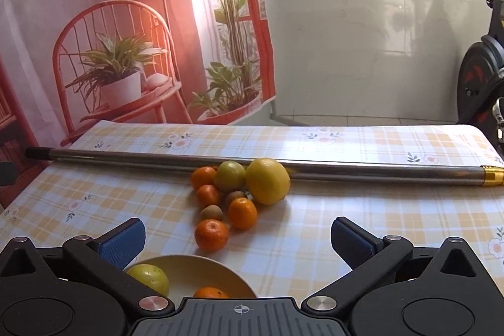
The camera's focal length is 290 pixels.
<question>Does the big lemon at [267, 178] measure less than 3 centimeters from side to side?
1) Yes 2) No</question>
<answer>2)</answer>
<question>How far does the camera sit from the big lemon at [267, 178]?
1) 16 centimeters 2) 35 centimeters 3) 7 centimeters</question>
<answer>2)</answer>
